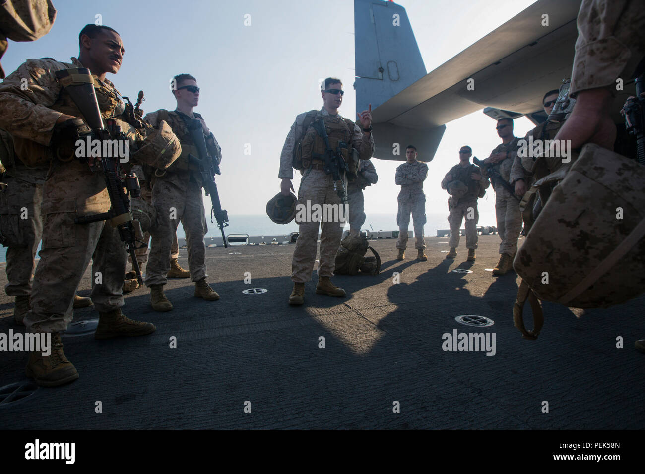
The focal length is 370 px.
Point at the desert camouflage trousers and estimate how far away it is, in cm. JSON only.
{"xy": [75, 248], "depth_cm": 154.9}
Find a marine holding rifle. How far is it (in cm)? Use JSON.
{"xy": [180, 194], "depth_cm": 254.3}
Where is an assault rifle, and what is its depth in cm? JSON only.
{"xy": [108, 165], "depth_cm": 163.1}
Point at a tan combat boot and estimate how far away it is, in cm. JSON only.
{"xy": [120, 326], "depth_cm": 185.1}
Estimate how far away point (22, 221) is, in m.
2.195
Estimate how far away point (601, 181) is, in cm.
106.0
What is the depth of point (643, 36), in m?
1.101
